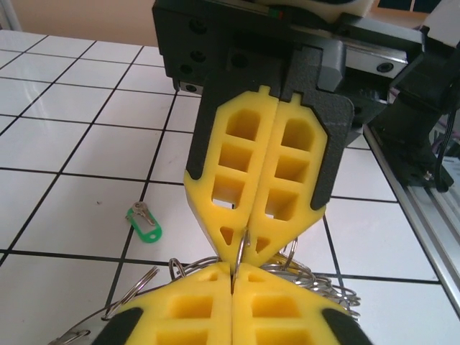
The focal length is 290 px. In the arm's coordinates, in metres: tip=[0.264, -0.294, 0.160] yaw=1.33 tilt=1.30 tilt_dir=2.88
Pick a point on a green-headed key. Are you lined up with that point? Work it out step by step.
Green-headed key: at (144, 221)
Where the gripper would land, going straight down: below the picture
Offset right in the picture ≈ -0.075 m
Offset up in the picture ≈ 0.132 m
Picture right, in the arm's axes = (cos(yaw), sin(yaw)) = (cos(1.33), sin(1.33)) = (0.238, 0.971)
Picture up, in the arm's axes = (-sin(yaw), cos(yaw)) = (-0.971, 0.238)
Move = offset right * picture right + offset up * picture up = -0.075 * (0.238, 0.971) + 0.132 * (-0.971, 0.238) = (-0.146, -0.041) m
New position = tip + move = (0.264, -0.294) + (-0.146, -0.041) = (0.118, -0.335) m
Distance to move = sqrt((-0.146)^2 + (-0.041)^2) = 0.152 m
Lined up (within 0.02 m)? 0.152 >= 0.02, so no
